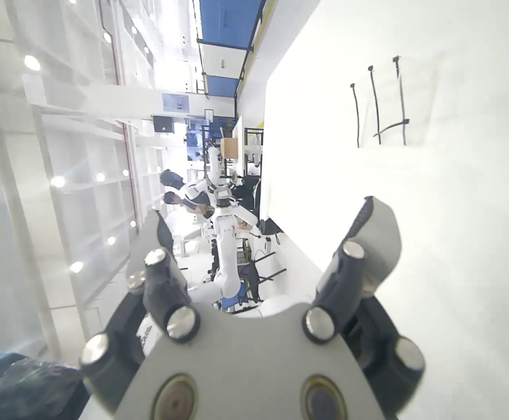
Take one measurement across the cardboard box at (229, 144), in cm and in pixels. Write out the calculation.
True size ~ 22.9 cm
Opposite edges: (229, 137), (229, 158)
Apparent size = 158 - 137 = 21 px
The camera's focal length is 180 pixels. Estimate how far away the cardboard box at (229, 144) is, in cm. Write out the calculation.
Distance = focal length * true size / apparent size = 180 * 22.9 / 21 = 196.3 cm
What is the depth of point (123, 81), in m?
4.599
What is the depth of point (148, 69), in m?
5.072
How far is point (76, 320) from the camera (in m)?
3.434
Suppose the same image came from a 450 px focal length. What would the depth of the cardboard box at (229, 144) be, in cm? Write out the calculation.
Distance = focal length * true size / apparent size = 450 * 22.9 / 21 = 490.7 cm
